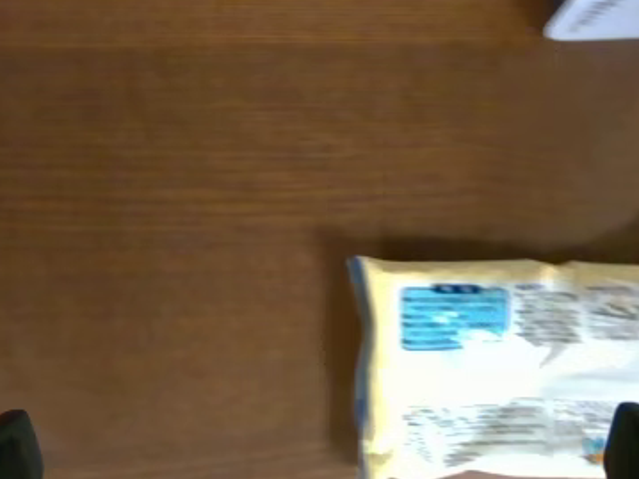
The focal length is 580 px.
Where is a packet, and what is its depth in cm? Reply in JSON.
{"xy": [513, 346], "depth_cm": 32.2}
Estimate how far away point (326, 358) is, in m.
0.341
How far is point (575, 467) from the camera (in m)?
0.323
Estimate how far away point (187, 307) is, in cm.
33.5
